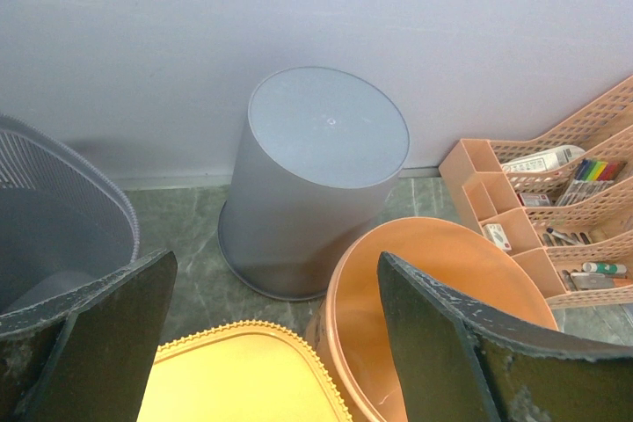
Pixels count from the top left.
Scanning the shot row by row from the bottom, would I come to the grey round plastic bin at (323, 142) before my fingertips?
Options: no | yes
no
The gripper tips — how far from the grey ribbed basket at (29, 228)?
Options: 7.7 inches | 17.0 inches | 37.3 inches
17.0 inches
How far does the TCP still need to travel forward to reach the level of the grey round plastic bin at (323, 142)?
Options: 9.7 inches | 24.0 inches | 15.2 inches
9.7 inches
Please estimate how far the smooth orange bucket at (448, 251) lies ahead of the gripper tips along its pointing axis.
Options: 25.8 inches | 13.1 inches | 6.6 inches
6.6 inches
